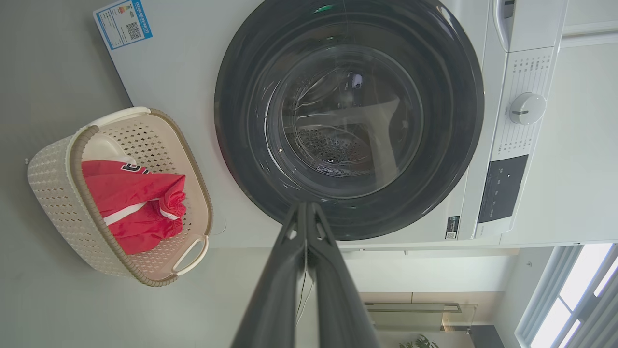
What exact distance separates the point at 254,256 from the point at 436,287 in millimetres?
3343

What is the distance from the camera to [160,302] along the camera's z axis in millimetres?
538

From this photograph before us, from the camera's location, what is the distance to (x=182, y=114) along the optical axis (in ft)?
1.530

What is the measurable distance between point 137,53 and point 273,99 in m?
0.262

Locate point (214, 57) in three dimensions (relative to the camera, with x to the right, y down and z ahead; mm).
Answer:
(-168, -231, 411)

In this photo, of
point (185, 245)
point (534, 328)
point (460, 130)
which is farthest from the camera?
point (534, 328)

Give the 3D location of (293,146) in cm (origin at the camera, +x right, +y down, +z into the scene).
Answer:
(-3.4, -8.8, 50.4)

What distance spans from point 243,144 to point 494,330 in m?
4.418

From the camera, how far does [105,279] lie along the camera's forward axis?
42.4 cm

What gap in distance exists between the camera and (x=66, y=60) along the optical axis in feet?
1.263

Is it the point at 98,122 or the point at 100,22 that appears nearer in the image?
the point at 98,122

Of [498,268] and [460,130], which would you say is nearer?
[460,130]

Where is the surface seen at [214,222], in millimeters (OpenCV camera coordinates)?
(-241, 89, 600)

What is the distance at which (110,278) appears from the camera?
432 millimetres

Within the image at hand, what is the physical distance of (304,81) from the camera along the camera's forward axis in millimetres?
445

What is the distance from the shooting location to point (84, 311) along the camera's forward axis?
0.380m

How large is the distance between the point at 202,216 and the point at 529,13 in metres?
0.638

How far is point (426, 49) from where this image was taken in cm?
35.2

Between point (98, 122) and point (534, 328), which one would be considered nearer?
point (98, 122)

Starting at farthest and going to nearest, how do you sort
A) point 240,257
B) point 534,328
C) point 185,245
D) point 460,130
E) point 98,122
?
point 534,328 > point 240,257 > point 185,245 > point 460,130 > point 98,122

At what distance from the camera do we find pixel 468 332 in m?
3.461

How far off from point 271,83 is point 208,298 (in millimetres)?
647

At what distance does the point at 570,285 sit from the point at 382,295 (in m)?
2.222
